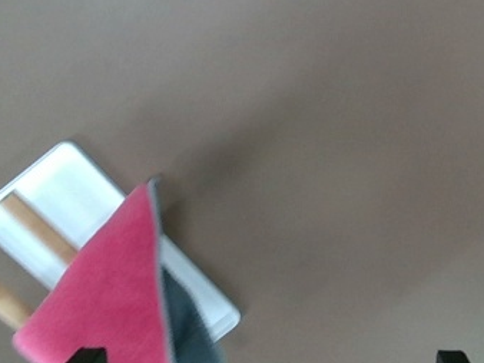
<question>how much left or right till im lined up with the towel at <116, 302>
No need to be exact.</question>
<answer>Left: 11 cm.</answer>
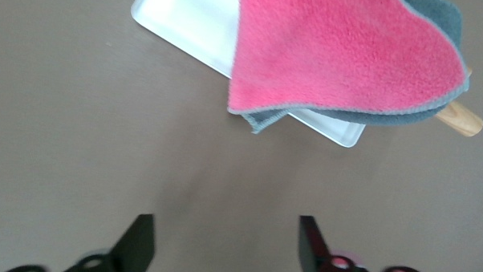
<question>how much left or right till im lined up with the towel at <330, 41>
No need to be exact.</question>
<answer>Right: 5 cm.</answer>
